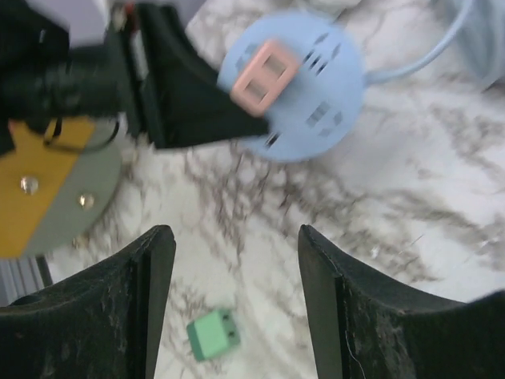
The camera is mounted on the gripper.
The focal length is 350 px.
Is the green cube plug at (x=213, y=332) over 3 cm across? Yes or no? Yes.
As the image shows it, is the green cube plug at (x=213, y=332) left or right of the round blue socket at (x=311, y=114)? Left.
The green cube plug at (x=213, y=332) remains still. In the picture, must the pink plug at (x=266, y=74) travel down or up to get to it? Down.
